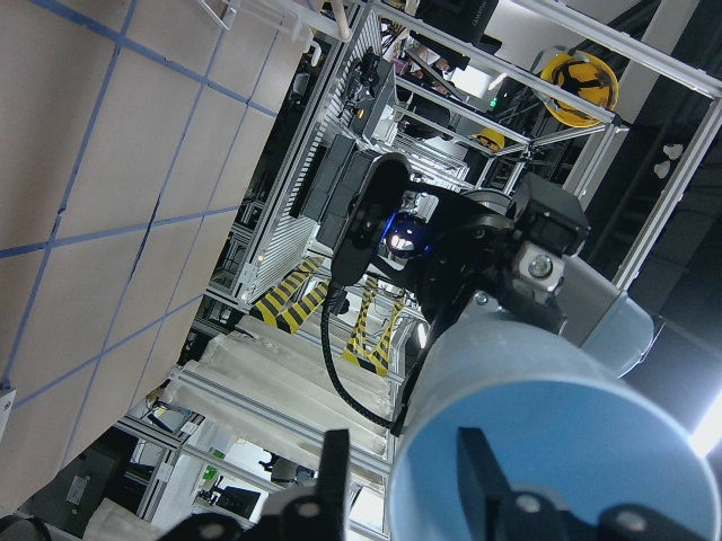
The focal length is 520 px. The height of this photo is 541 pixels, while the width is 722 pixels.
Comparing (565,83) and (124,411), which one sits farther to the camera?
(565,83)

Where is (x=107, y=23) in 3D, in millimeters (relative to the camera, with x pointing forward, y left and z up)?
(516, 254, 247)

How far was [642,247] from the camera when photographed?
1.251 meters

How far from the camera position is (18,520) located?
0.558 metres

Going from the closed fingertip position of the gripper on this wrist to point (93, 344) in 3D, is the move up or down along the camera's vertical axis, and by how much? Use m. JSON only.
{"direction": "down", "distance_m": 0.056}

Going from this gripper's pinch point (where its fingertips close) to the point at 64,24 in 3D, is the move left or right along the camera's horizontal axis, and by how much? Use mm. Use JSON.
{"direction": "left", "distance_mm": 278}

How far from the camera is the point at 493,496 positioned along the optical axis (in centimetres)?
12.6

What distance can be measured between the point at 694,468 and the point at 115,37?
0.601 m

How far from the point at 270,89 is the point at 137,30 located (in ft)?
1.810

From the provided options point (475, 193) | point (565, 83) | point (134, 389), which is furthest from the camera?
point (565, 83)

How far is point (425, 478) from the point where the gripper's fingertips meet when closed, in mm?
12

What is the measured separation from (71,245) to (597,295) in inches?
23.11

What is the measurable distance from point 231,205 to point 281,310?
1.113 m

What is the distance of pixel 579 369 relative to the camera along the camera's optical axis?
0.165 meters

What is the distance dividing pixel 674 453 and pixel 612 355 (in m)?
0.273

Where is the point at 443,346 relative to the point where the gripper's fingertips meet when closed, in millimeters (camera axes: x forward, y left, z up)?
(60, -21, 26)

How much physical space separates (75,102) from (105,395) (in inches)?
25.45

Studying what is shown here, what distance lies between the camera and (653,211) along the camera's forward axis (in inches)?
48.90

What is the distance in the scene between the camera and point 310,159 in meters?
2.056

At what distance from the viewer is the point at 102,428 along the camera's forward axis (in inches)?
41.48

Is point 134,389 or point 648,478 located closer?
point 648,478

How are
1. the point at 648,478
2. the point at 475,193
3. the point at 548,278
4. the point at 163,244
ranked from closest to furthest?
the point at 648,478
the point at 548,278
the point at 475,193
the point at 163,244

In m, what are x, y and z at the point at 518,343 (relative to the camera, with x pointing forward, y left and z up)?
(0.186, -0.055, -0.025)

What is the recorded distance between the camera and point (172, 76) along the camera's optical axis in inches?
26.98

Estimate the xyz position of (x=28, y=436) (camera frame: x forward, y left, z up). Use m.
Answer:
(0.756, 0.486, -0.238)

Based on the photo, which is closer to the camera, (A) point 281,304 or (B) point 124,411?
(B) point 124,411

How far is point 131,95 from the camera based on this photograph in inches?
24.23
